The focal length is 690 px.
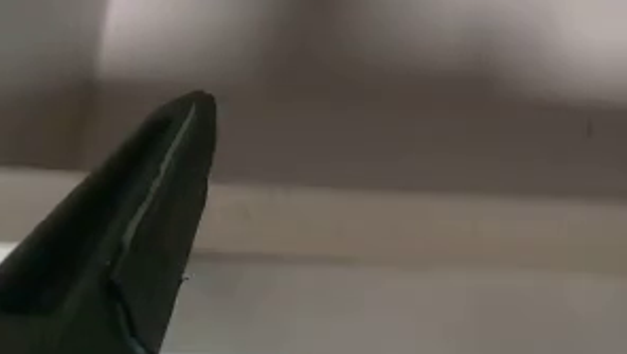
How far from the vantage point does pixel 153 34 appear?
379 millimetres

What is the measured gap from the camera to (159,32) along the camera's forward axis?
14.86 inches

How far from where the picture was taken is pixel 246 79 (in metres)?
0.359

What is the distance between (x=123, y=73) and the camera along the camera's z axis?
0.382 meters

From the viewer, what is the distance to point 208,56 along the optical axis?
1.203ft

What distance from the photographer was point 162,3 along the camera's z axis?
0.378 meters
